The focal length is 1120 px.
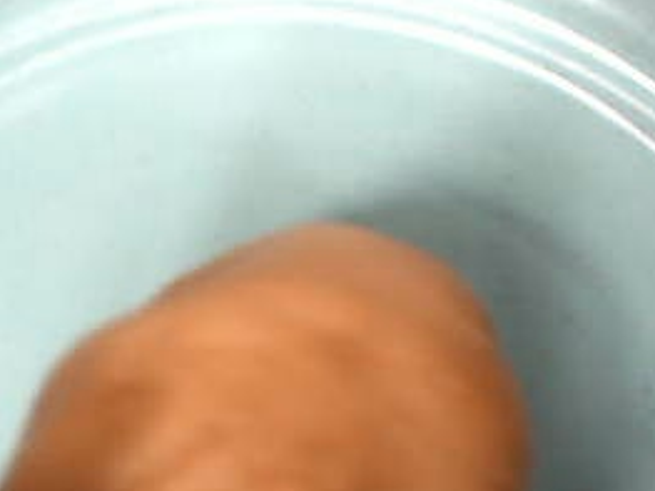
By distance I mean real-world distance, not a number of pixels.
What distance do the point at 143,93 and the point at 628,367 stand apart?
2.74 inches

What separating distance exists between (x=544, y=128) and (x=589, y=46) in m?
0.01

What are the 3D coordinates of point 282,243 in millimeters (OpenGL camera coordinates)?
(-5, 0, -114)

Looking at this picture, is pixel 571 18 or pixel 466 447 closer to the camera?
pixel 466 447

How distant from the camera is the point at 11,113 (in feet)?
0.48

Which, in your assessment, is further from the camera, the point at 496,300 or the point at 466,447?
the point at 496,300

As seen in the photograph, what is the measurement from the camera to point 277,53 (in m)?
0.14

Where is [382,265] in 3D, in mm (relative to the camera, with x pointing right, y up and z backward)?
(5, -2, -101)

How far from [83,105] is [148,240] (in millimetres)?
19

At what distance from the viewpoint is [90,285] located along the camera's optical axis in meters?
0.14

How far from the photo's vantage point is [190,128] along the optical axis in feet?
0.48

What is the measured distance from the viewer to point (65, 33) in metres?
0.14

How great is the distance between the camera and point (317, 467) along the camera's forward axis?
0.09 m

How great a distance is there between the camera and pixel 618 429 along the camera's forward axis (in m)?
0.14

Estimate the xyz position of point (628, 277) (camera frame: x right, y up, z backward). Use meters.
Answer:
(0.036, -0.004, -0.138)

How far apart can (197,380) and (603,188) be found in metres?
0.07

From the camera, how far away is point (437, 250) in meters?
0.14

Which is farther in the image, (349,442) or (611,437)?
(611,437)

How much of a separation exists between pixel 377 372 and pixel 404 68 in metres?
0.06

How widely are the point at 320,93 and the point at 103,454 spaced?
0.225 feet

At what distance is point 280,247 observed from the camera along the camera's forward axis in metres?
0.11
